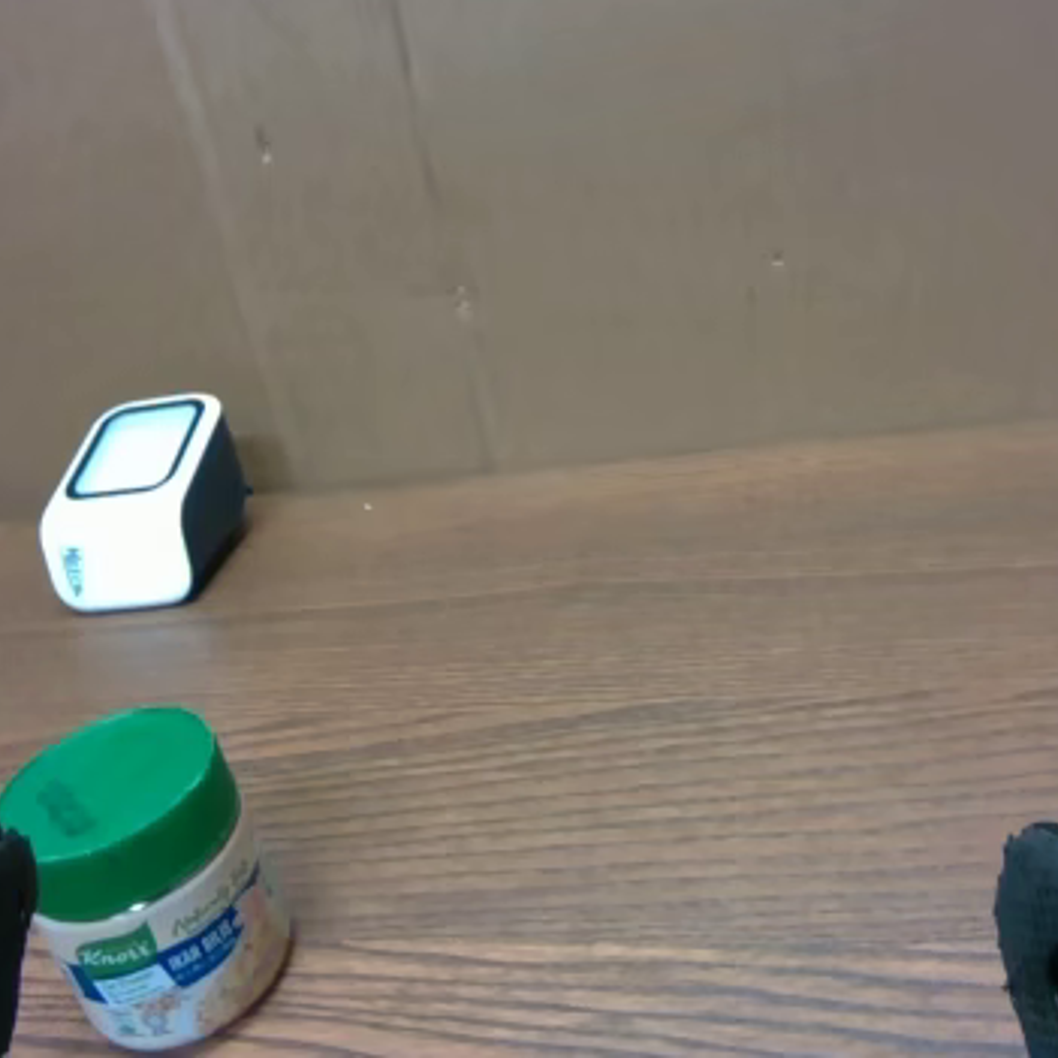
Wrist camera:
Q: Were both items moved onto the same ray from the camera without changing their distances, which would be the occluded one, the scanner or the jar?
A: the scanner
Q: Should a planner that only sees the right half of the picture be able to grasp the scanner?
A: no
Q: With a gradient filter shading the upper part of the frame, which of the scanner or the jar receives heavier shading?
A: the scanner
